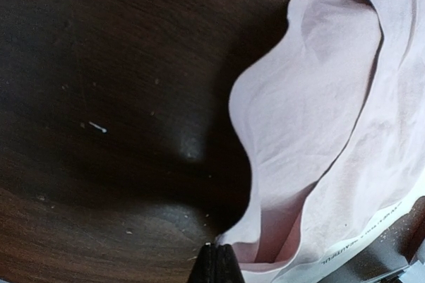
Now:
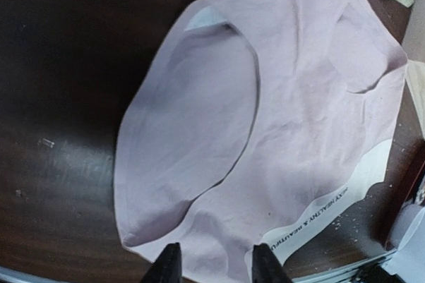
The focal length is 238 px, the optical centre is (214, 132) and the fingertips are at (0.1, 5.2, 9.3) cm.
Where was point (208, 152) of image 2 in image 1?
[311, 147]
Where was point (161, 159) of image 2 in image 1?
[260, 149]
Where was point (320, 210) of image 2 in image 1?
[377, 223]
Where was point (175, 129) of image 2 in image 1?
[286, 112]
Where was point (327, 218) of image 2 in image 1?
[379, 231]
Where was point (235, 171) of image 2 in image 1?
[330, 172]
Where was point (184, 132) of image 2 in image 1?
[294, 116]
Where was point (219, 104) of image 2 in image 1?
[334, 88]
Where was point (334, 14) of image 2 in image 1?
out of view
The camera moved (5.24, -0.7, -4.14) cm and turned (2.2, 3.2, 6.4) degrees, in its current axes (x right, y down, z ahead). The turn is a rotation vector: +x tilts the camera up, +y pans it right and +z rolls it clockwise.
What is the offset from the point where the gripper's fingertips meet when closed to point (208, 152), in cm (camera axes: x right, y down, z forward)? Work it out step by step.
In image 1: (311, 147)
Lens distortion: small
Corrected for the turn = (311, 147) rotated by (-2.2, -3.2, -6.4) degrees = (298, 146)
Shift in x = 298 - 208 = 90 px
Pixels from centre = 298 - 214 = 84 px
Depth = (focal length * move right - pixels from centre * move ahead) / shift = (238 * 5.24 - 84 * (-4.14)) / 90 = (1247.12 - (-347.76)) / 90 = 1594.88 / 90 = 17.7 cm
Right of the camera = (x - centre x) * depth / focal length = (208 - 214) * 17.7 / 238 = -0.4 cm
Down from the camera = (y - centre y) * depth / focal length = (152 - 132) * 17.7 / 238 = 1.5 cm
Offset = (right, down, depth) - fingertips = (-0.4, 1.5, 17.7) - (0.1, 5.2, 9.3) = (-0.5, -3.7, 8.4) cm
Between the fingers? no
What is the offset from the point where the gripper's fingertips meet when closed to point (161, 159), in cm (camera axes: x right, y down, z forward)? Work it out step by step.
In image 1: (260, 149)
Lens distortion: small
Corrected for the turn = (260, 149) rotated by (-2.2, -3.2, -6.4) degrees = (249, 154)
Shift in x = 249 - 161 = 88 px
Pixels from centre = 249 - 214 = 35 px
Depth = (focal length * move right - pixels from centre * move ahead) / shift = (238 * 5.24 - 35 * (-4.14)) / 88 = (1247.12 - (-144.9)) / 88 = 1392.02 / 88 = 15.8 cm
Right of the camera = (x - centre x) * depth / focal length = (161 - 214) * 15.8 / 238 = -3.5 cm
Down from the camera = (y - centre y) * depth / focal length = (159 - 132) * 15.8 / 238 = 1.8 cm
Offset = (right, down, depth) - fingertips = (-3.5, 1.8, 15.8) - (0.1, 5.2, 9.3) = (-3.6, -3.4, 6.5) cm
Between the fingers? no
